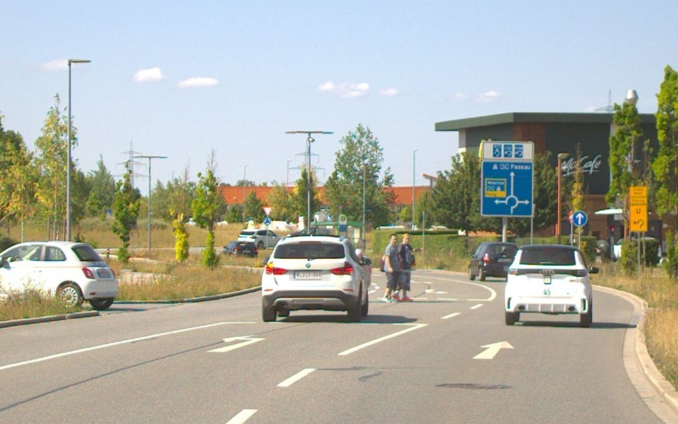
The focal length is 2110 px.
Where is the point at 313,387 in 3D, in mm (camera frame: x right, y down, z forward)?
(-252, 1727, 20805)

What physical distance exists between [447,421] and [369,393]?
2.82 m

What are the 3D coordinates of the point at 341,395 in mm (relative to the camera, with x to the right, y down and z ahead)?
(23, 1724, 19952)

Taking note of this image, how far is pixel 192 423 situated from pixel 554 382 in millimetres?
6595

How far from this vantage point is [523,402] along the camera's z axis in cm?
1959

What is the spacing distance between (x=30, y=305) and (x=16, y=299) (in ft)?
0.92

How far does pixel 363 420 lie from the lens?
17.4 meters

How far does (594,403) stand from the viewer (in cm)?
1960

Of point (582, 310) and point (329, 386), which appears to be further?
point (582, 310)

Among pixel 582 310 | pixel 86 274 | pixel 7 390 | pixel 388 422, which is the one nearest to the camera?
pixel 388 422

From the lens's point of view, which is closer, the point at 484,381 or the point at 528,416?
the point at 528,416

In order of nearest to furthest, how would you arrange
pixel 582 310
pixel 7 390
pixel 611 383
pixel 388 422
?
pixel 388 422, pixel 7 390, pixel 611 383, pixel 582 310

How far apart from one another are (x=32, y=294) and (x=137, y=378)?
20.1 metres

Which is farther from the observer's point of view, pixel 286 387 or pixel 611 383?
pixel 611 383

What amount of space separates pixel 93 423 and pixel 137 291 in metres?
29.9

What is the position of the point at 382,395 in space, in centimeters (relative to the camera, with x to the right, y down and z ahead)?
(42, 174, 2011)

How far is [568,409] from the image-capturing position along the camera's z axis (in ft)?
61.7

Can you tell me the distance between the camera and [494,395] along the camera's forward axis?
2029 centimetres

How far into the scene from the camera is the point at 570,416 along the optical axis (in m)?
18.1

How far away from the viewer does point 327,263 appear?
3708cm

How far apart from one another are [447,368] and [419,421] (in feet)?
23.0

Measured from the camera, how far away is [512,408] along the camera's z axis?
18750 mm

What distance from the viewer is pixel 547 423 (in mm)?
17517
